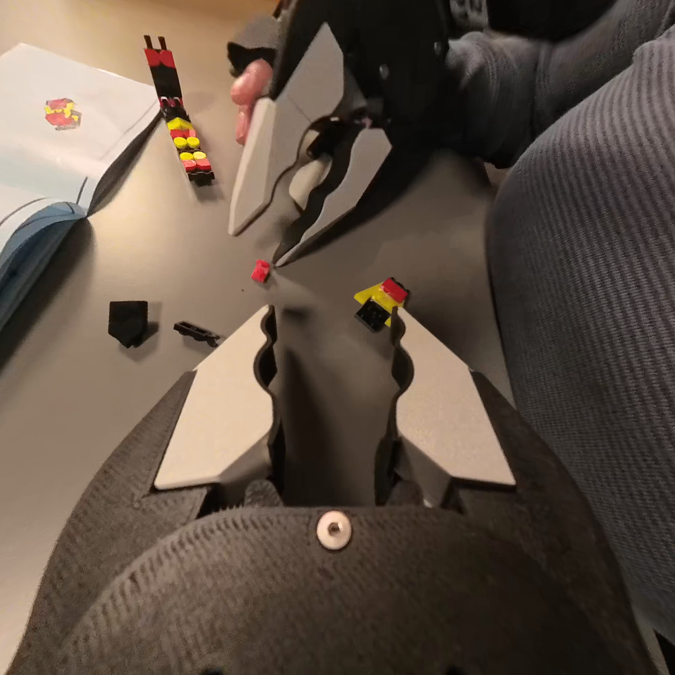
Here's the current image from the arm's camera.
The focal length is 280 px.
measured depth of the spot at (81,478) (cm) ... 11.6
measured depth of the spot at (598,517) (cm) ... 13.2
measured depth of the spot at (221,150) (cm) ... 21.0
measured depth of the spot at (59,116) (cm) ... 18.1
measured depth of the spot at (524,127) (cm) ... 26.8
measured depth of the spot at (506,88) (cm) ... 24.9
